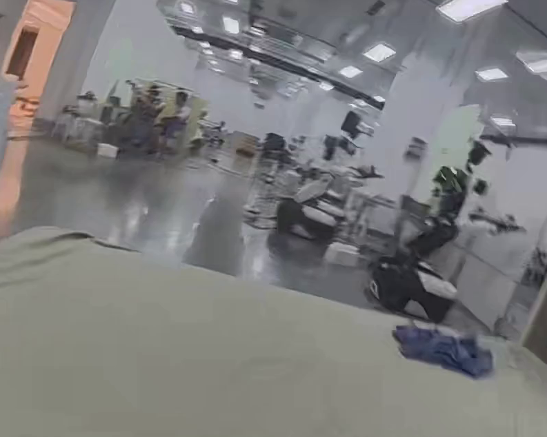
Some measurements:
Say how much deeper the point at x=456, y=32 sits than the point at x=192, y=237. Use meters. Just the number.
2.67
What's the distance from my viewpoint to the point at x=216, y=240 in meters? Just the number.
3.48
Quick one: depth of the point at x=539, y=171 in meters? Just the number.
3.10
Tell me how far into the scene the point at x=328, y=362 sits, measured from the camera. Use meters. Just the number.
0.84
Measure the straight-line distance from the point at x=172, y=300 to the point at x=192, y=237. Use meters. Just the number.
2.47
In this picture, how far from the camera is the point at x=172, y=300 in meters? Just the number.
0.93
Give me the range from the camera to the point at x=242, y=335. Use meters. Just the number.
0.86
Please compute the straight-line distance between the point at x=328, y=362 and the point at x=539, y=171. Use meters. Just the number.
3.35
